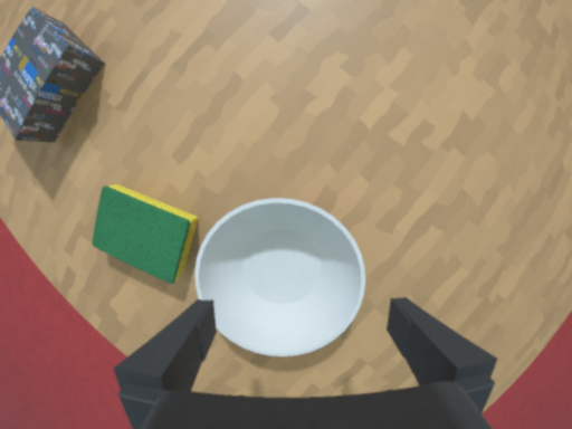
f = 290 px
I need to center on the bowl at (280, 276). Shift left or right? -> It's left for the bowl at (280, 276).
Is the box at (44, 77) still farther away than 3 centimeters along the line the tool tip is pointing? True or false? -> True
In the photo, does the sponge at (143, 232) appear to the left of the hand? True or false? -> True
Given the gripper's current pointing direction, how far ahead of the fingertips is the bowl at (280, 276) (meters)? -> 0.117 meters along the approach axis.
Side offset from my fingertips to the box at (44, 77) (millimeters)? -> Roughly 211 millimeters left.
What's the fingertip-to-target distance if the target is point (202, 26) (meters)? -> 0.243 meters in a straight line.
